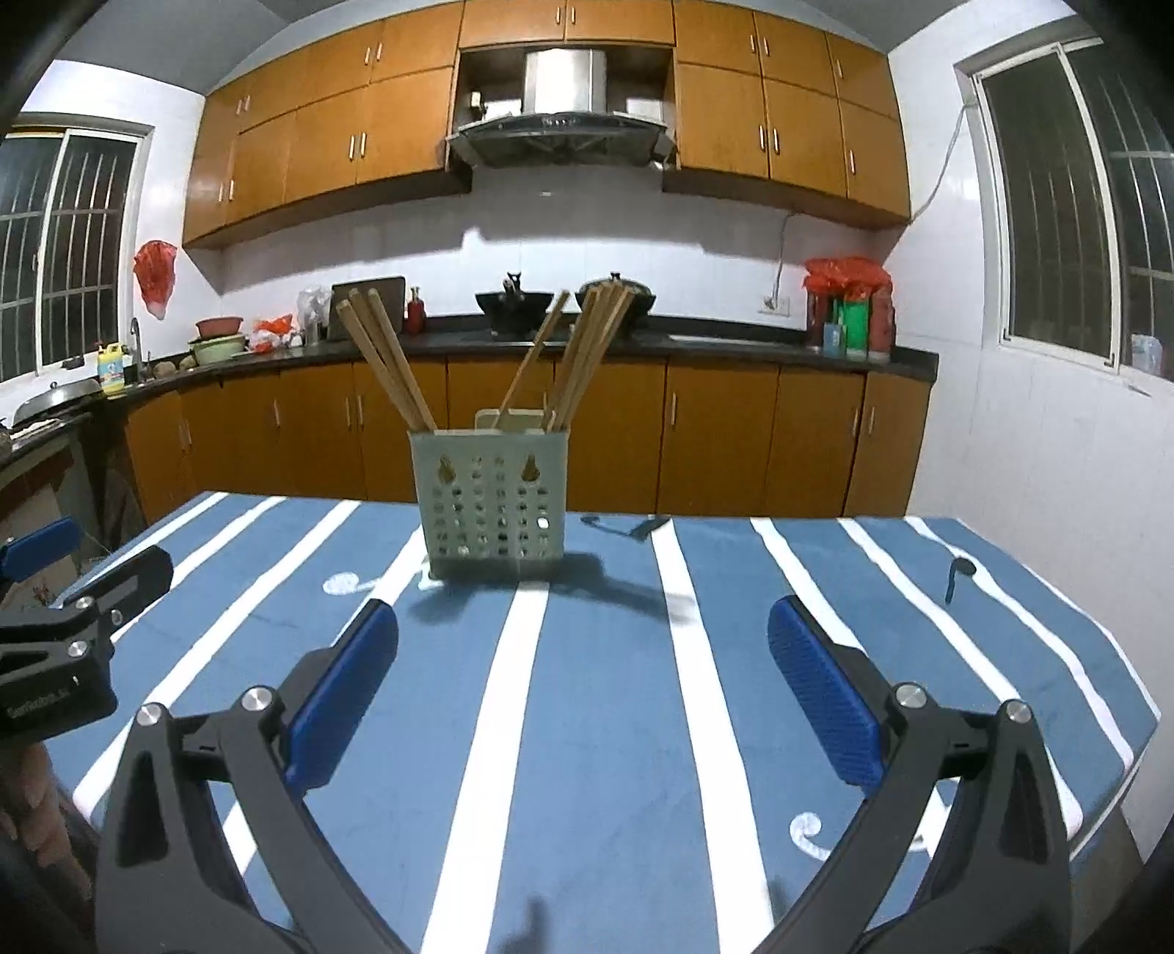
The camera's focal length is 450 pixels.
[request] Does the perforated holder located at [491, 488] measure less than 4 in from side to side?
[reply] no
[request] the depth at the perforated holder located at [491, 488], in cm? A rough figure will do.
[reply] 37 cm
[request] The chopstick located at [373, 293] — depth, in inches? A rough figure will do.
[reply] 11 in
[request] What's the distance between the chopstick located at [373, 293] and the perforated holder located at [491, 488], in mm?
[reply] 185 mm
